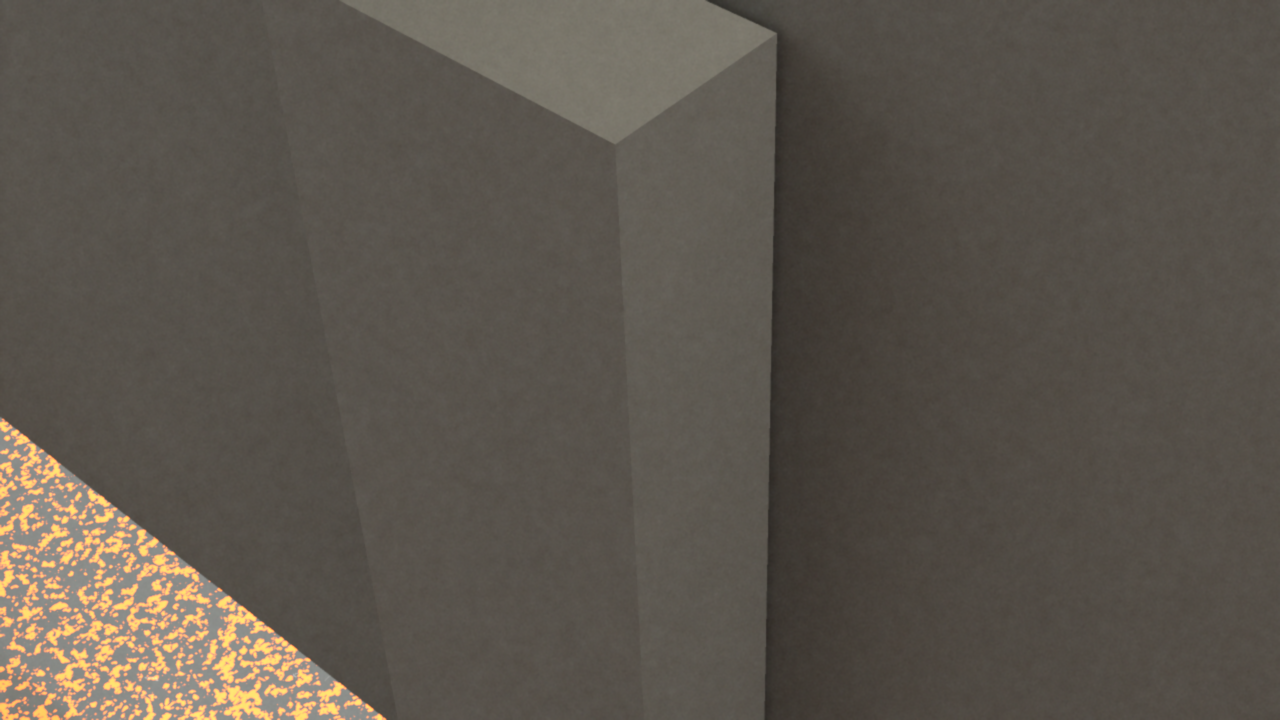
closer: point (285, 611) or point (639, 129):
point (639, 129)
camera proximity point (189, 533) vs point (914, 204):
point (914, 204)
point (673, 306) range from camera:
21.6cm
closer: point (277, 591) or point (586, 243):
point (586, 243)
